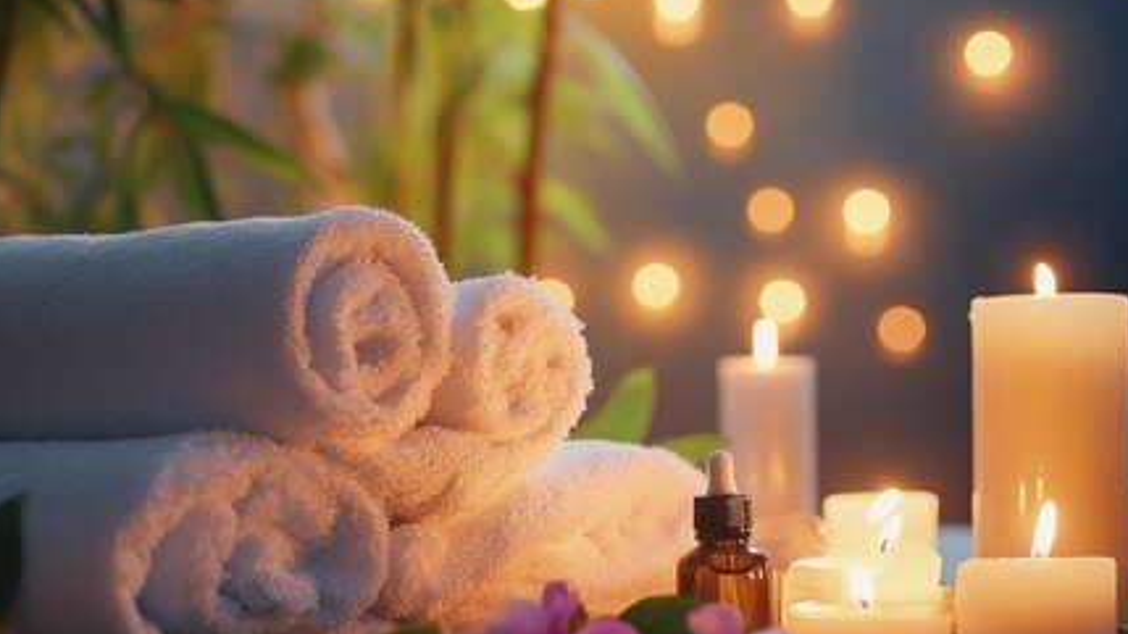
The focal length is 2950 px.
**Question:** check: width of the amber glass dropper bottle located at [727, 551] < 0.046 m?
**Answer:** yes

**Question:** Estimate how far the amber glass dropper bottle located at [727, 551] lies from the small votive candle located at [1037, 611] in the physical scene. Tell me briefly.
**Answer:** Around 0.13 m, point to point.

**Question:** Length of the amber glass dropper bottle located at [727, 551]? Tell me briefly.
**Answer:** Looks like 0.08 m.

